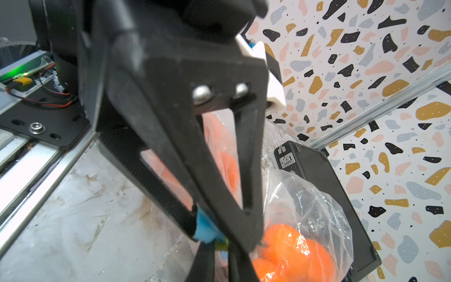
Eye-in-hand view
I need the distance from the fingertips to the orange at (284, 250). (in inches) 6.7
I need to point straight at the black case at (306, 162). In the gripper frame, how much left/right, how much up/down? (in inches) right by 8.8, down by 6.0
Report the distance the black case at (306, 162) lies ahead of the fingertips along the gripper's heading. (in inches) 11.7
